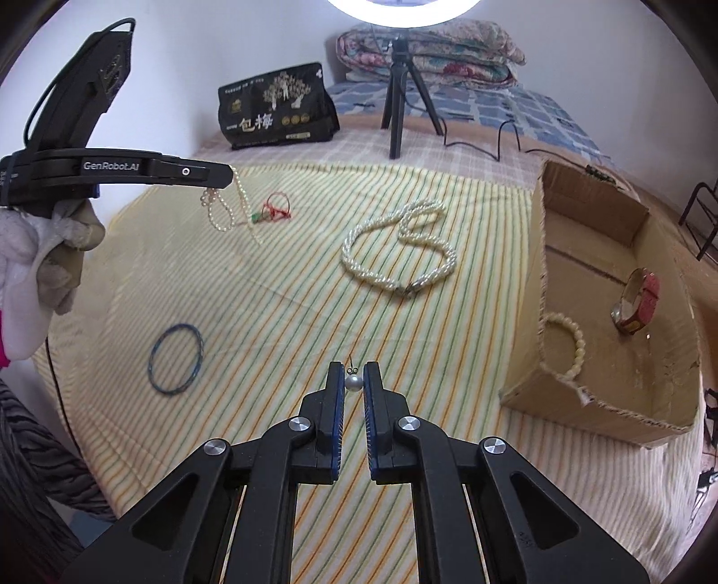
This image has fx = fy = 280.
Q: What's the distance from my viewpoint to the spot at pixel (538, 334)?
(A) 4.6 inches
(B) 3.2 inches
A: (A)
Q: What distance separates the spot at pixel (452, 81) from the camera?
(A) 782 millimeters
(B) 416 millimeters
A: (A)
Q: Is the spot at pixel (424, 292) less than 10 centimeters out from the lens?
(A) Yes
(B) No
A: (B)
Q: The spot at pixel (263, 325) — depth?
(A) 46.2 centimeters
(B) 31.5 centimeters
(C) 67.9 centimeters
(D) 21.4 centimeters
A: (D)
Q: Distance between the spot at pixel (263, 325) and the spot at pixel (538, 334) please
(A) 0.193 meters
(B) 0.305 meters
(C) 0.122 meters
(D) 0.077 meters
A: (A)
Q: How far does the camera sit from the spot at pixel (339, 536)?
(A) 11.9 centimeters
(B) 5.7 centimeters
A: (A)
